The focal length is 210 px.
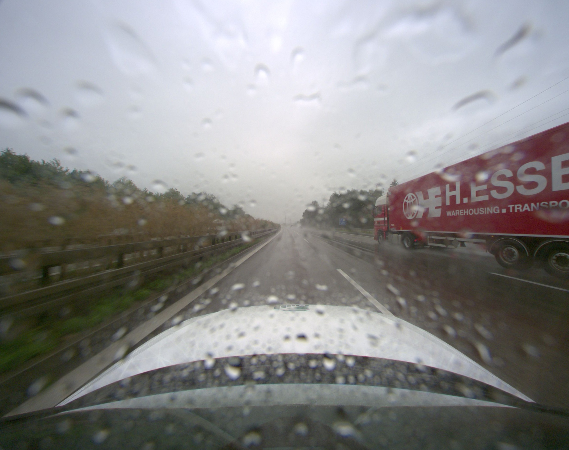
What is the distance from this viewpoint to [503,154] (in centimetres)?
696

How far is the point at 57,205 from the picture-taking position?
392 centimetres

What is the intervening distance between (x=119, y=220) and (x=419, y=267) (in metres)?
12.7

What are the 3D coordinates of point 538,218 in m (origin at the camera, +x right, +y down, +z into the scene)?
(7.10, -0.14, 6.04)

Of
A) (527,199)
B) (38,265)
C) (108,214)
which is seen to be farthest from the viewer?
(527,199)

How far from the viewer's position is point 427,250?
10.9m

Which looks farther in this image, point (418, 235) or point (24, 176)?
point (24, 176)

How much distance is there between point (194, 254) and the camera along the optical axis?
694cm

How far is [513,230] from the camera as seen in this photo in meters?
6.66

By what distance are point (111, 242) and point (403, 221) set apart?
13780 mm

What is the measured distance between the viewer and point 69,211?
4163 mm

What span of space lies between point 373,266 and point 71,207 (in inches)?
325

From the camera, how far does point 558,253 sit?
5.56 meters

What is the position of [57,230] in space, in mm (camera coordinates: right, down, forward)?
(-4517, 137, 4170)

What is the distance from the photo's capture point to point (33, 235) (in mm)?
3290

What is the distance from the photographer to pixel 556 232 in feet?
18.6

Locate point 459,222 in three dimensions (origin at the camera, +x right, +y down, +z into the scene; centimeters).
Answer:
(708, -4, 881)

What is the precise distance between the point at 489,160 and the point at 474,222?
2.21 m

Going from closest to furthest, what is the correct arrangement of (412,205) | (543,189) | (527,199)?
1. (543,189)
2. (527,199)
3. (412,205)

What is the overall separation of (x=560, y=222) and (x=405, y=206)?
733 centimetres

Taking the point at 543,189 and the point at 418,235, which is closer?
the point at 543,189

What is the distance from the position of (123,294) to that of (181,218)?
3.93 meters

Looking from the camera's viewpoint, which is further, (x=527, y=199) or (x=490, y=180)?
(x=490, y=180)
